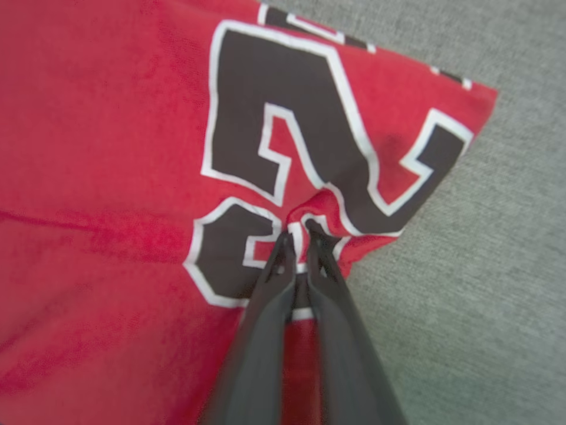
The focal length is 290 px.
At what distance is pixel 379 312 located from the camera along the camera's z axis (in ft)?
0.323

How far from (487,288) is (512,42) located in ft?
0.258

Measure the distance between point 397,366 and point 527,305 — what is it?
4.7cm

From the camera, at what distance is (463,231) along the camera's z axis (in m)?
0.092

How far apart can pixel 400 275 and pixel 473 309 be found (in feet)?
0.086

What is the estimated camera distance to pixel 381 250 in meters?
0.096

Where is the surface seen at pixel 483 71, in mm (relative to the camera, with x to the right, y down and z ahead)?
(63, -45, 88)

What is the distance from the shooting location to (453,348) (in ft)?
0.314

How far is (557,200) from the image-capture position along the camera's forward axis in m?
0.087

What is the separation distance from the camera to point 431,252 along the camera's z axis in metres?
0.094

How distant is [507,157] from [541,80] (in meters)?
0.026

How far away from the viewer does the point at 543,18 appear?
0.085 m

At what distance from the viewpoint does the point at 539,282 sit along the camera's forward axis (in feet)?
0.295

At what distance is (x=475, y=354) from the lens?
9.5 centimetres

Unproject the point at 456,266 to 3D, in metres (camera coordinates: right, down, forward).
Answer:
(0.057, 0.018, 0.093)

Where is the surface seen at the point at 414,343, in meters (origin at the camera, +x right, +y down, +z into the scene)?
(0.045, 0.045, 0.098)
